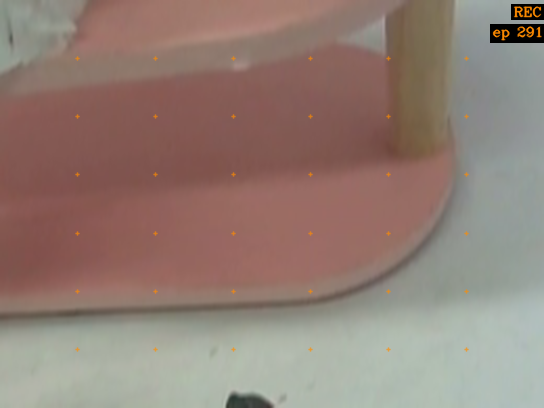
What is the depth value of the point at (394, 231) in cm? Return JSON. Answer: {"result_cm": 48.2}
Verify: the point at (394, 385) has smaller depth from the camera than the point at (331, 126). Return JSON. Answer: {"result": true}
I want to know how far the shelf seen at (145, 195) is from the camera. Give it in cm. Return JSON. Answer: {"result_cm": 51.5}
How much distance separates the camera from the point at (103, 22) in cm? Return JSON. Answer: {"result_cm": 35.5}
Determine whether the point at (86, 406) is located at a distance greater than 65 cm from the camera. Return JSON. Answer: {"result": false}
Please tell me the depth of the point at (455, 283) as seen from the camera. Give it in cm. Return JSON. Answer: {"result_cm": 49.2}
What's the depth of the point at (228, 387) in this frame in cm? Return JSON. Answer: {"result_cm": 46.5}
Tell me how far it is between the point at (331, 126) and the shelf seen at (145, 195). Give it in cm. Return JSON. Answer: {"result_cm": 11.0}
